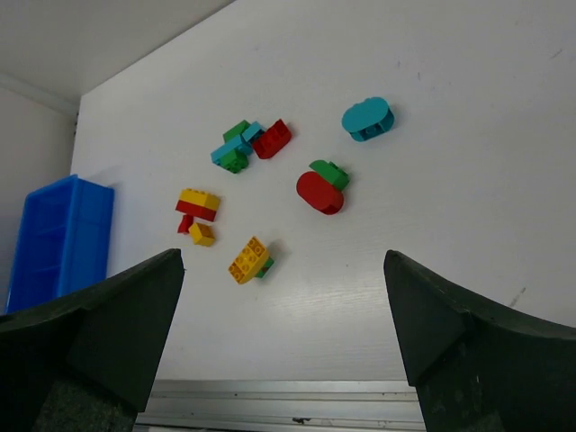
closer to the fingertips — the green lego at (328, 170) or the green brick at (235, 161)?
The green lego
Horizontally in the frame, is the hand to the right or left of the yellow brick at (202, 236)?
Right
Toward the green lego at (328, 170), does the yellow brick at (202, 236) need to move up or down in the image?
Up
